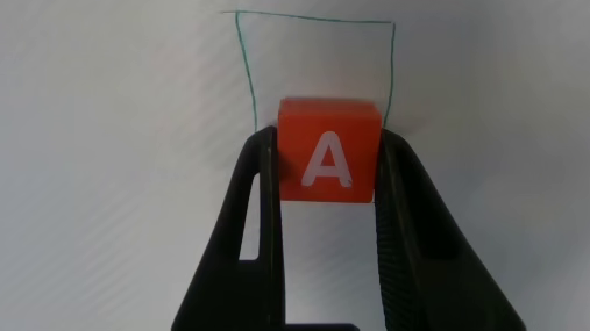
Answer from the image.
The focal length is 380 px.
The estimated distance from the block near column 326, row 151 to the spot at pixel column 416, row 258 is 4 cm.
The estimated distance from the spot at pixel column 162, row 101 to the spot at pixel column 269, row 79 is 4 cm.
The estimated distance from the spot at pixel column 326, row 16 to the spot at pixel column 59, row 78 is 9 cm.
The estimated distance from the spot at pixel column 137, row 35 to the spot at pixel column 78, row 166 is 6 cm.
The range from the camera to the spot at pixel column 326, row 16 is 11 cm.
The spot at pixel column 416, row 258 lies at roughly 8 cm from the camera.
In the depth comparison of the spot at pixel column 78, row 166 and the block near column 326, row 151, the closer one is the block near column 326, row 151.
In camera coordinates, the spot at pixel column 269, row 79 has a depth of 12 cm.
